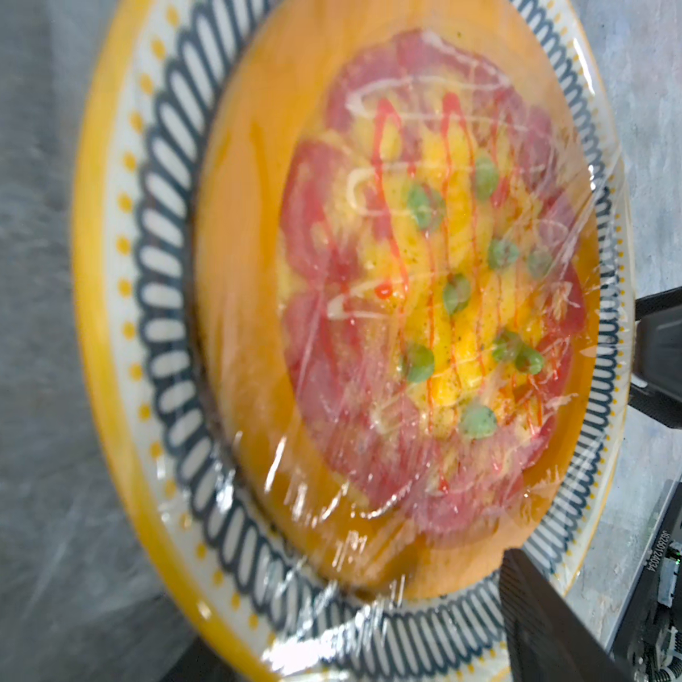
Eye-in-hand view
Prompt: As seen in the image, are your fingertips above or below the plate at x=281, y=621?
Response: above

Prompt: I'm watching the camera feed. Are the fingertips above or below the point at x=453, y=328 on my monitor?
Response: below

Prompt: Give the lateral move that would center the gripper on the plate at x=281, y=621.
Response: left: 2.3 cm

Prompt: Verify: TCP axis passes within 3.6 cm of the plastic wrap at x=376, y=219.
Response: no

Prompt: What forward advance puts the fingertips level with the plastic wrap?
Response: about 3.4 cm

